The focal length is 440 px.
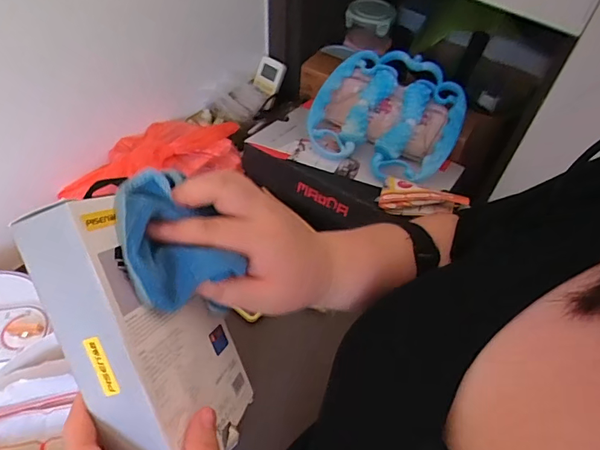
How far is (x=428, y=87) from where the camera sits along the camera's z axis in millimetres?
727

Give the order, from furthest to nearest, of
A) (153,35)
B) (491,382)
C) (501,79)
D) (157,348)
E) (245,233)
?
(153,35)
(501,79)
(245,233)
(157,348)
(491,382)

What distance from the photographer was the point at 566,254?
0.379m

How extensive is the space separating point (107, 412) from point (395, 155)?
56.5cm

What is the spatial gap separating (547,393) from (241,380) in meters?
0.200

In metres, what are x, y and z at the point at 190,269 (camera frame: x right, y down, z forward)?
(-0.064, 0.026, 0.259)

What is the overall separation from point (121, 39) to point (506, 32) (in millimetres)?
800

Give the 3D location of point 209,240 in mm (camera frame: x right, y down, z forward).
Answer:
(-56, 10, 273)

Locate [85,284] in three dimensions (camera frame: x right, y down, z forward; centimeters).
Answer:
(-10.8, 3.0, 22.1)

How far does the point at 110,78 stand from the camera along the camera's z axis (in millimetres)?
1098

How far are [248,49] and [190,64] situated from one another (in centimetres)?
15.3

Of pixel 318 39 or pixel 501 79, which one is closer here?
pixel 501 79

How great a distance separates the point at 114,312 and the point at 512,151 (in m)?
0.643

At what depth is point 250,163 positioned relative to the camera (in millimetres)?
699

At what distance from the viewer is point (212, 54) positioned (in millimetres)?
1046

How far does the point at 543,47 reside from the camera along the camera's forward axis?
81.0cm

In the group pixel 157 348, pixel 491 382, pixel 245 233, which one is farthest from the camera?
pixel 245 233

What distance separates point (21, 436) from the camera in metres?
0.435

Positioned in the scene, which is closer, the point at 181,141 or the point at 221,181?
the point at 221,181

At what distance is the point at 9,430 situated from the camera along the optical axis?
16.80 inches

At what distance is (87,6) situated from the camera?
918mm

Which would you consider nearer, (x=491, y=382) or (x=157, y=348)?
(x=491, y=382)

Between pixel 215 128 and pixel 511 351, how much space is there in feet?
1.985
